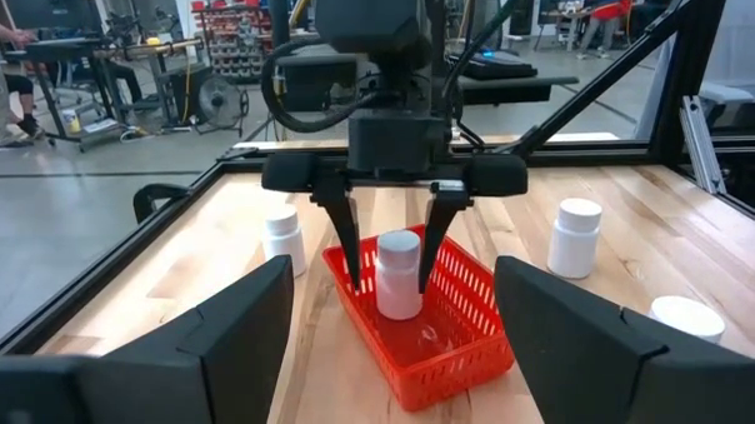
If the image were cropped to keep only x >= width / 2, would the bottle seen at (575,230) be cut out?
No.

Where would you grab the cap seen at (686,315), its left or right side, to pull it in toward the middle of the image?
Left.

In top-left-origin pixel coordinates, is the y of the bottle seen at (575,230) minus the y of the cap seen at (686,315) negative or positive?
Negative.

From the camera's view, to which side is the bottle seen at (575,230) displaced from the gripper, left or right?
Right.

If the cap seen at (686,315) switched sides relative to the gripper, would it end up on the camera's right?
No.

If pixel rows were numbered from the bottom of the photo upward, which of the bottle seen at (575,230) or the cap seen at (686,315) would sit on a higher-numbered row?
The bottle.

